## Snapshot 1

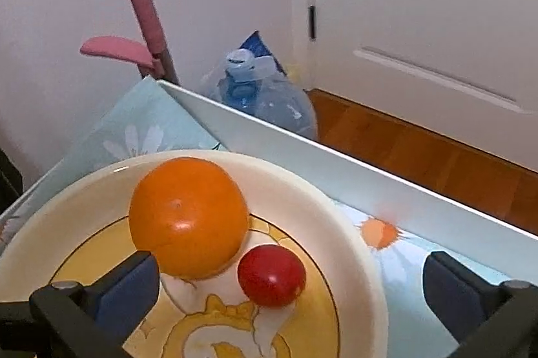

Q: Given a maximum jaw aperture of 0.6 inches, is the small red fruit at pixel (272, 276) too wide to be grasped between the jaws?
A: Yes.
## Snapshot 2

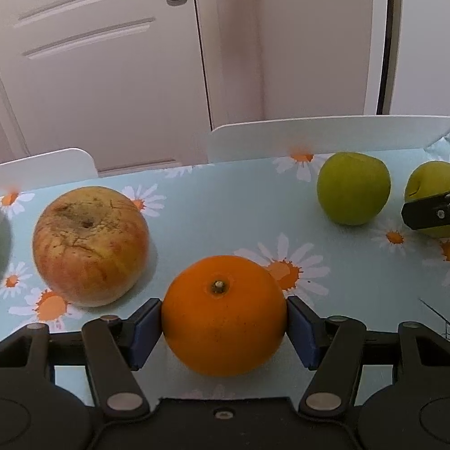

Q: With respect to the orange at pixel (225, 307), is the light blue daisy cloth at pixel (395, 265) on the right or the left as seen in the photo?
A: right
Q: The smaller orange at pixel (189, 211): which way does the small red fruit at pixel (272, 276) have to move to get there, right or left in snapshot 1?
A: left
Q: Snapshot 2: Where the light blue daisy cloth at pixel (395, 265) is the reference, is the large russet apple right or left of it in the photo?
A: left
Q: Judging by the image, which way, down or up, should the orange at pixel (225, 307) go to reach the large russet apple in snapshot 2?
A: up
